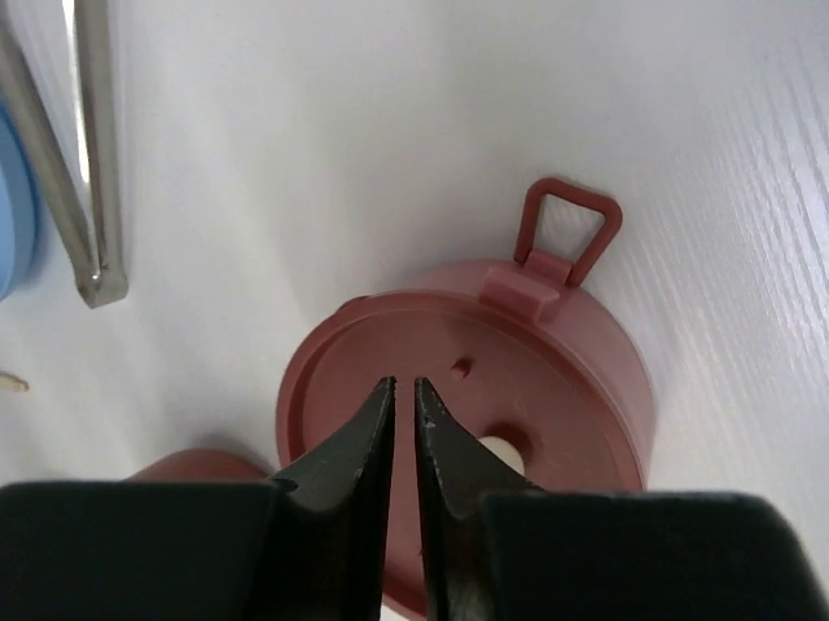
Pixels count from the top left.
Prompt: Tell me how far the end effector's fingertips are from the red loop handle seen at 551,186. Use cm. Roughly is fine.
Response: 11 cm

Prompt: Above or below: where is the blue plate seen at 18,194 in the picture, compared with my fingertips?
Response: above

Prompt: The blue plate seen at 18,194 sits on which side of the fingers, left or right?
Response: left

